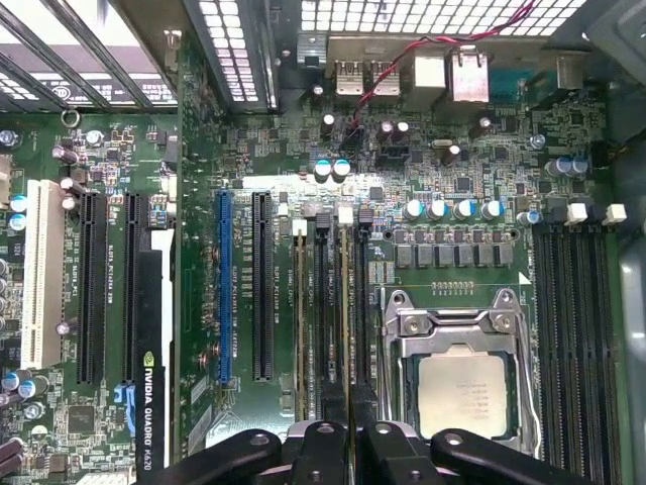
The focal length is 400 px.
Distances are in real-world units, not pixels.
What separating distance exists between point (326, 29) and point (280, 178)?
0.232ft

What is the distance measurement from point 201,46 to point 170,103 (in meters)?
0.058

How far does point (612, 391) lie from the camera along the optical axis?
0.200 m

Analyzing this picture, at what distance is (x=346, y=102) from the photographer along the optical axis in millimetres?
198

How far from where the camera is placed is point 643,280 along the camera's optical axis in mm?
202

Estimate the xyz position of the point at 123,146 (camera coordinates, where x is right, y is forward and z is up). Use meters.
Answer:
(-0.100, 0.200, 0.051)

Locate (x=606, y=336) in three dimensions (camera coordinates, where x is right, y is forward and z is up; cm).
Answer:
(14.5, 20.1, -4.6)

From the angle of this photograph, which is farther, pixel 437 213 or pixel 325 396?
pixel 437 213

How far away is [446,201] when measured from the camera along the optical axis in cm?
20.6

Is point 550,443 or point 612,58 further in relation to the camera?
point 550,443

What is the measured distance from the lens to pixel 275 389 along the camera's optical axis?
0.195 m

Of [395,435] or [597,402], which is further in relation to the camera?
[597,402]

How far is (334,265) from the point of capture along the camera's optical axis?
196 mm

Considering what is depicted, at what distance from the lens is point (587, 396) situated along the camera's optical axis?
0.652 feet

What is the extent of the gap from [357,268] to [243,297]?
0.058m

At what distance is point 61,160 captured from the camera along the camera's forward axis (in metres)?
0.190

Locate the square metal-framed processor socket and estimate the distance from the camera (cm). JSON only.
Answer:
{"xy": [461, 376], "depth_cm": 19.3}

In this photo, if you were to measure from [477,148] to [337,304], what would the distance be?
11.1 cm
